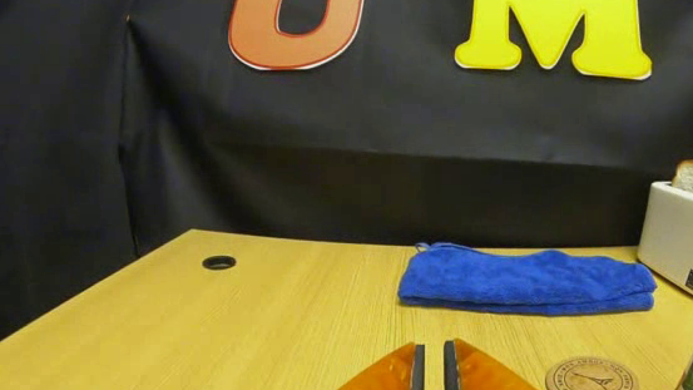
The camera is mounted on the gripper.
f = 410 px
Need to know if the point at (252, 356) is further from the camera than the round coaster seen at (592, 384).
1: No 2: Yes
Answer: 2
Check which of the point at (469, 327) and the point at (164, 38) is farther from the camera.
1: the point at (469, 327) 2: the point at (164, 38)
Answer: 2
What's the length of the vector from the round coaster seen at (592, 384) to the point at (252, 356)?
1: 17.7 centimeters 2: 32.1 centimeters
Answer: 2
Which sits further from the lens, the point at (503, 182) or the point at (617, 319)?
1: the point at (503, 182) 2: the point at (617, 319)
Answer: 1
What's the depth of the point at (369, 230) in this frame?
1: 36.3 centimeters 2: 133.6 centimeters 3: 18.9 centimeters 4: 69.6 centimeters
Answer: 4
How far away does the point at (236, 216) sit from the point where this was shot?
1: 115.5 centimeters 2: 176.3 centimeters 3: 75.6 centimeters
Answer: 3
